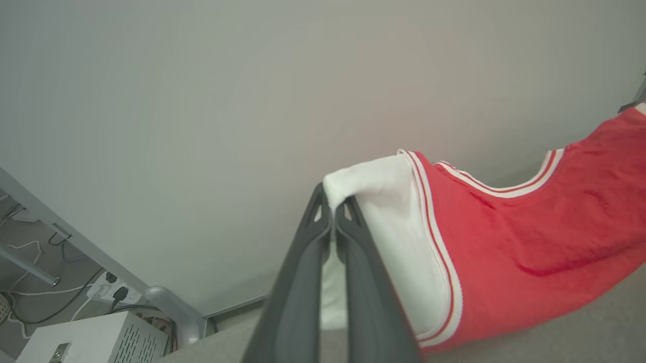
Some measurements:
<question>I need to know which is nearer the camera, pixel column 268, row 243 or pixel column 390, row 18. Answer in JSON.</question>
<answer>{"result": "pixel column 390, row 18"}</answer>
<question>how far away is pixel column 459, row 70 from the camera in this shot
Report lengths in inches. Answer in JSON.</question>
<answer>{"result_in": 14.0}</answer>
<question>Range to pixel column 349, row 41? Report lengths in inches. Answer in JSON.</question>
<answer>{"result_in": 11.6}</answer>
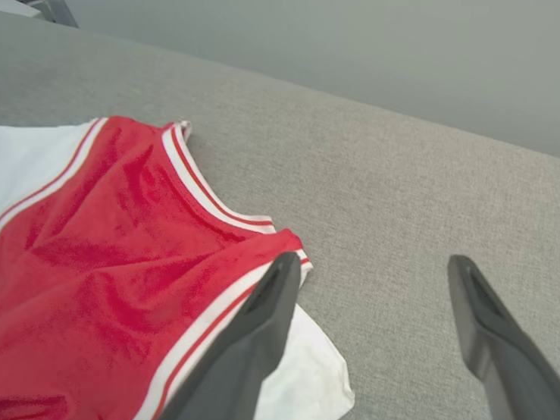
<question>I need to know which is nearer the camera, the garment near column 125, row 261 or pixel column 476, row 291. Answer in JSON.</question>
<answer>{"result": "pixel column 476, row 291"}</answer>
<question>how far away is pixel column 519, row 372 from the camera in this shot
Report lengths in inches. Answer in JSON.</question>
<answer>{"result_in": 2.4}</answer>
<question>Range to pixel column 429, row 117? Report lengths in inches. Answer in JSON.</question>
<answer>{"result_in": 22.0}</answer>
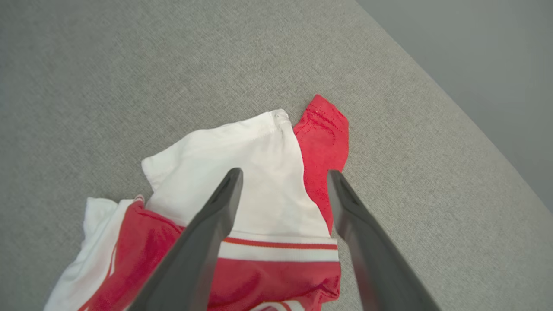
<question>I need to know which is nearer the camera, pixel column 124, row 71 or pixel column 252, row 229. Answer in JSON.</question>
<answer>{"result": "pixel column 252, row 229"}</answer>
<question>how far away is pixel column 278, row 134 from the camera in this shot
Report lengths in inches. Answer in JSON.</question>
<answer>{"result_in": 7.1}</answer>
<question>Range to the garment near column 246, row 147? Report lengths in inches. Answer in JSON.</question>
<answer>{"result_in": 6.9}</answer>
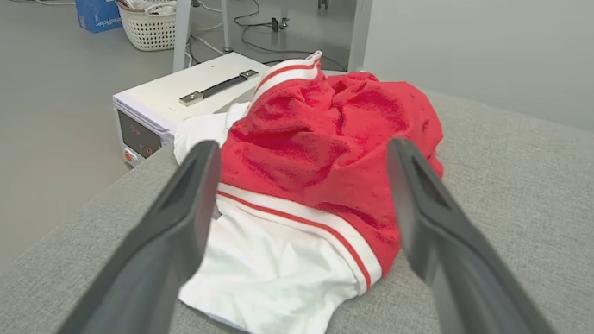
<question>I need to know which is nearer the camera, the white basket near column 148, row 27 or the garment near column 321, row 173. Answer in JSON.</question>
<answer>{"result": "garment"}</answer>
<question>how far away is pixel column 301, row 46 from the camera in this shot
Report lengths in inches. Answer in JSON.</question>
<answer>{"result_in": 59.4}</answer>
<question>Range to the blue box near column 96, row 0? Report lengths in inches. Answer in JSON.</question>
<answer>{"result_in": 55.0}</answer>
